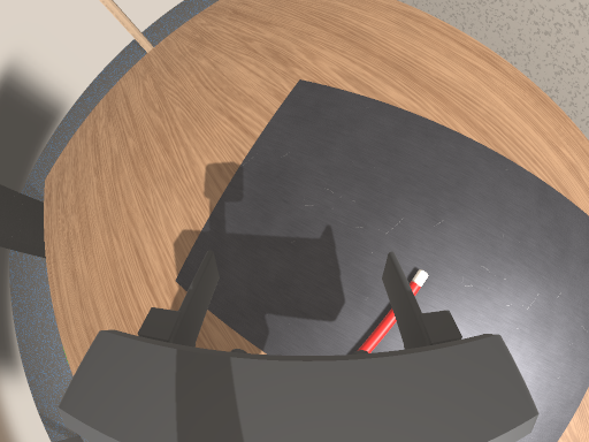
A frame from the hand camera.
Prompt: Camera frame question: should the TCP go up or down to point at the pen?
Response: Down

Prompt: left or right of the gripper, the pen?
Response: Right

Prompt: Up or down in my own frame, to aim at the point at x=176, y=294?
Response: Down

